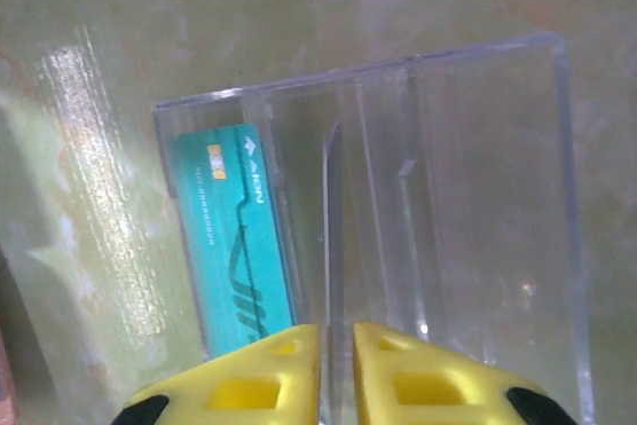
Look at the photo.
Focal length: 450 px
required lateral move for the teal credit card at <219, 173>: left
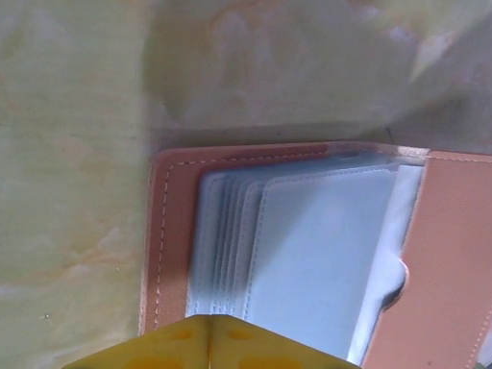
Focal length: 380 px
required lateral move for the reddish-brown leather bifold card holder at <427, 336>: right
